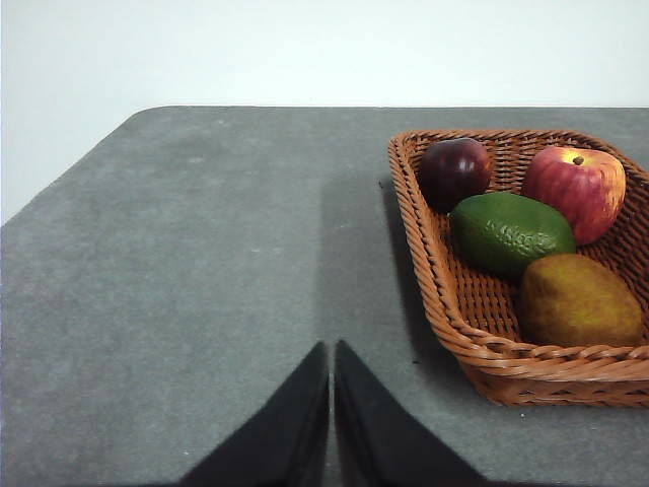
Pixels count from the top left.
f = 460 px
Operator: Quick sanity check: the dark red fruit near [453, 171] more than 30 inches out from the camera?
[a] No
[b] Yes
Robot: a
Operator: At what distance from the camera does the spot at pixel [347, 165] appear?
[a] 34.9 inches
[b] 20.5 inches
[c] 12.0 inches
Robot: b
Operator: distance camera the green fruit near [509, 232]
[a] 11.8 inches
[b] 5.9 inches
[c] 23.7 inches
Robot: a
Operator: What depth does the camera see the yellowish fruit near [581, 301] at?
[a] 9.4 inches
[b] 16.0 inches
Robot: a
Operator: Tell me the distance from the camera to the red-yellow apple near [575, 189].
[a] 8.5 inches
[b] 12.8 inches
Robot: b
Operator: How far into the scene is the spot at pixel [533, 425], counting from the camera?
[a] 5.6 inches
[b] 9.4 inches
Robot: b
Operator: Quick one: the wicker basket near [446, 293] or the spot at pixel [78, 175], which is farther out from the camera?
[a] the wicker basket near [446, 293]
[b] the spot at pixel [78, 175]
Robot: b
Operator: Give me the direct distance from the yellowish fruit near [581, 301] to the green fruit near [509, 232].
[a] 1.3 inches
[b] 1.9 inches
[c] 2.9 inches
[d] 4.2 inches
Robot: c
